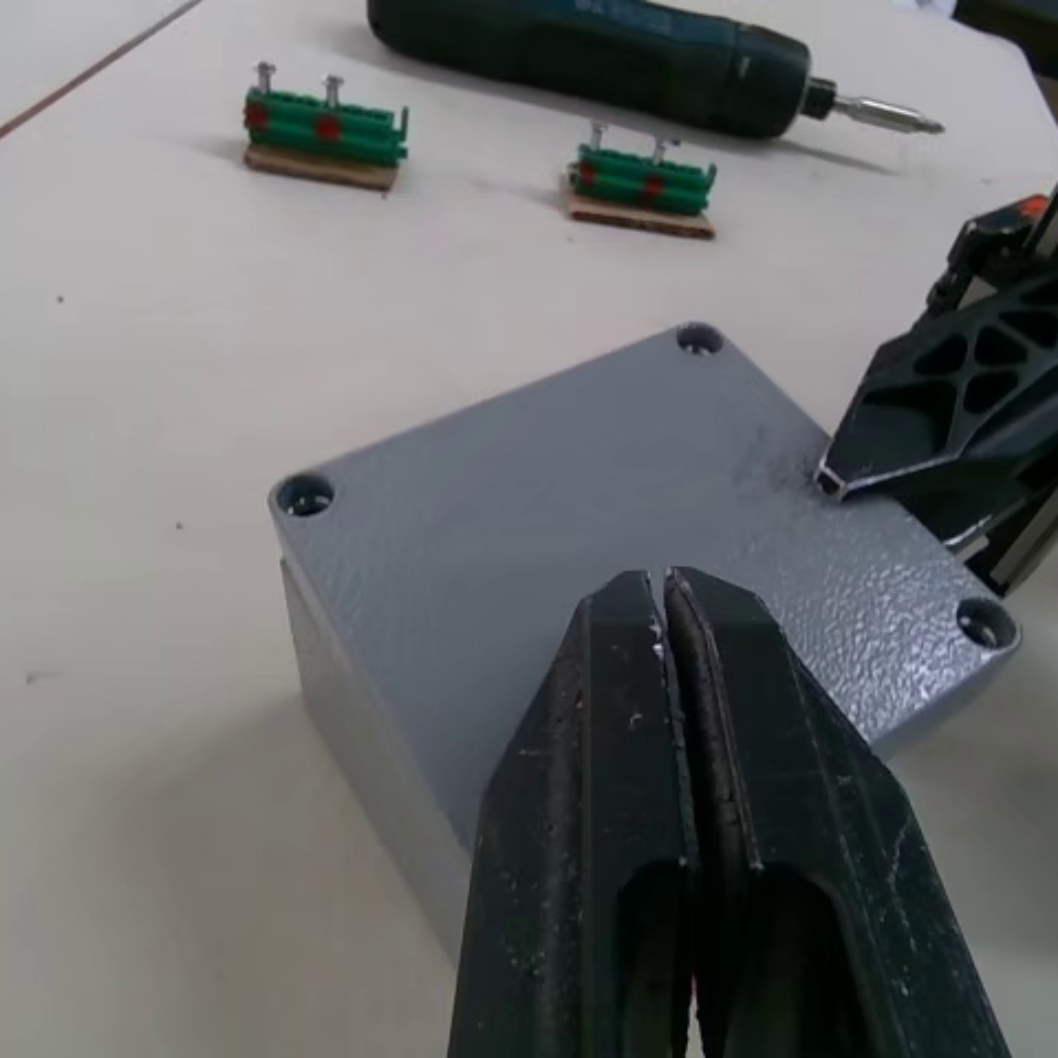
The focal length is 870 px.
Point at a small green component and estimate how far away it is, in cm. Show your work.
Pixel: (622, 177)
Endpoints: (569, 169), (708, 191)
Size in the image = √((708 − 569)² + (191 − 169)²) = 141 px
Physical size ≈ 4.7 cm
Depth = focal length × physical size / size in the image = 870 × 4.7 / 141 = 29.0 cm
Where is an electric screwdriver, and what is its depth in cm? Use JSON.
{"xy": [704, 71], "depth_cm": 32.5}
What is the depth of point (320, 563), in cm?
11.0
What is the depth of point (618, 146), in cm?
32.0
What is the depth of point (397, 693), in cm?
10.0
